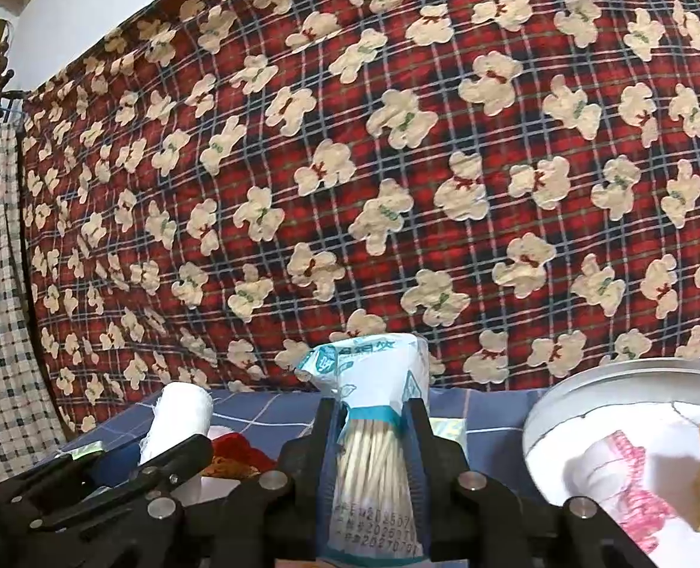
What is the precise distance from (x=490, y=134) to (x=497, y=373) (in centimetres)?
28.6

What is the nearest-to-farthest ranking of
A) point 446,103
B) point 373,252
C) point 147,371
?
point 446,103 → point 373,252 → point 147,371

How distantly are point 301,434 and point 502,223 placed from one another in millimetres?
327

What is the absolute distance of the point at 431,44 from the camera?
0.352m

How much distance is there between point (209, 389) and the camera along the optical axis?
1.919 ft

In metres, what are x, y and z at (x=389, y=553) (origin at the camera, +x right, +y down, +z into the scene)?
(0.010, 0.073, 0.080)

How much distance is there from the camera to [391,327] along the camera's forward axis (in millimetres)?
442

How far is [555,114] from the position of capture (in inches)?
13.12

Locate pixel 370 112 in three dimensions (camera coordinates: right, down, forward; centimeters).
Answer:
(2.1, -19.6, 38.8)

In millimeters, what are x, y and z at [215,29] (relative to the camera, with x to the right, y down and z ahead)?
(-209, -393, 439)

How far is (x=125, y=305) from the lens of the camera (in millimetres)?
631

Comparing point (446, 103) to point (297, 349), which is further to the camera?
point (297, 349)

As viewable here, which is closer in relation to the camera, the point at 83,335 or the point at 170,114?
the point at 170,114

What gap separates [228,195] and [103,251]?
31.3 cm

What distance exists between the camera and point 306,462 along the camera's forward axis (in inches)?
3.35

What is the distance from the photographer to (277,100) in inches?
16.99

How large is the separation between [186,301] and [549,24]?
2.028 ft

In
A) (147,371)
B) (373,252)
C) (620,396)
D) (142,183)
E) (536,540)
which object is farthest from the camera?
(147,371)

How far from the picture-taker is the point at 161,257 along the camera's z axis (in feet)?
1.743

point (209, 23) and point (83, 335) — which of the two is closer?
point (209, 23)

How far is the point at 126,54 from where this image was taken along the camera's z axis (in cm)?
49.6

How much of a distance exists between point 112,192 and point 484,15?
63.9 cm

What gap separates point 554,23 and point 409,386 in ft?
1.421
